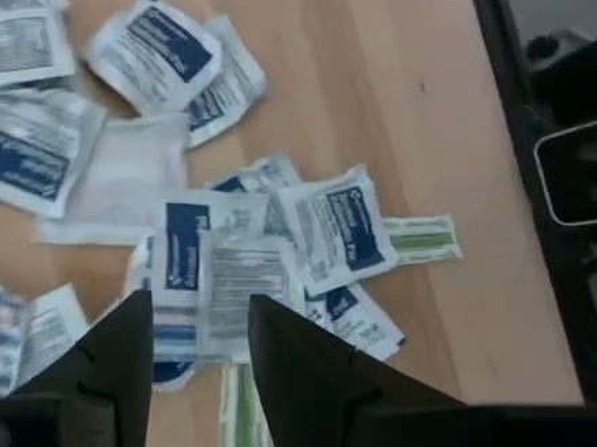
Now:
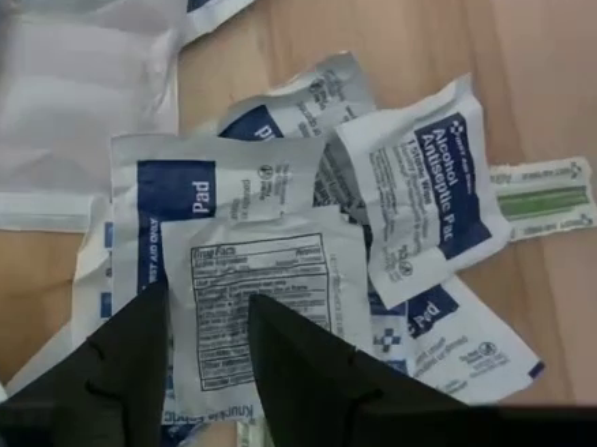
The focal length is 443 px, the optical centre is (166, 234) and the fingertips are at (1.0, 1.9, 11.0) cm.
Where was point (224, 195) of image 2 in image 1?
[214, 224]
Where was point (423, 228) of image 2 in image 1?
[333, 251]
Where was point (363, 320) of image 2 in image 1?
[301, 304]
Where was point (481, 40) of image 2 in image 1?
[379, 146]
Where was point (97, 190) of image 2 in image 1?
[143, 224]
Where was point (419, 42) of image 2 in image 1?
[334, 146]
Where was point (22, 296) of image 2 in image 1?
[100, 279]
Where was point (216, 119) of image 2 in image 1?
[208, 186]
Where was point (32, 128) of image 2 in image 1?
[110, 189]
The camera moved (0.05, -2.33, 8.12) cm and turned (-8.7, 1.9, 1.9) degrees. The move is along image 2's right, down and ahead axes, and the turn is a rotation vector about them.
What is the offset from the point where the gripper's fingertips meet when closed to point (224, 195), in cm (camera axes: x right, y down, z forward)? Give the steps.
Same point in image 1: (214, 224)
Lens distortion: small
Without the rotation = (214, 224) rotated by (8.7, -1.9, -1.9) degrees = (198, 155)
Shift in y = 155 - 195 = -40 px
Pixels from centre = 155 - 234 = -79 px
Depth = (focal length * move down - pixels from centre * move ahead) / shift = (443 * (-2.33) - (-79) * 8.12) / (-40) = (-1032.19 - (-641.48)) / (-40) = -390.71 / (-40) = 9.8 cm
Right of the camera = (x - centre x) * depth / focal length = (224 - 166) * 9.8 / 443 = 1.3 cm
Down from the camera = (y - centre y) * depth / focal length = (195 - 234) * 9.8 / 443 = -0.9 cm
Offset = (right, down, depth) - fingertips = (1.3, -0.9, 9.8) - (1.0, 1.9, 11.0) = (0.3, -2.8, -1.2) cm
Is that point where the fingertips would close? no
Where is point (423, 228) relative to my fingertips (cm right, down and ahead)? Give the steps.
Same point in image 1: (333, 251)
Lens distortion: small
Without the rotation = (333, 251) rotated by (8.7, -1.9, -1.9) degrees = (317, 178)
Shift in x = 317 - 423 = -106 px
Pixels from centre = 317 - 166 = 151 px
Depth = (focal length * move right - pixels from centre * move ahead) / shift = (443 * 0.05 - 151 * 8.12) / (-106) = (22.15 - 1226.12) / (-106) = -1203.97 / (-106) = 11.4 cm
Right of the camera = (x - centre x) * depth / focal length = (423 - 166) * 11.4 / 443 = 6.6 cm
Down from the camera = (y - centre y) * depth / focal length = (228 - 234) * 11.4 / 443 = -0.2 cm
Offset = (right, down, depth) - fingertips = (6.6, -0.2, 11.4) - (1.0, 1.9, 11.0) = (5.6, -2.1, 0.4) cm
Is that point where the fingertips would close? no
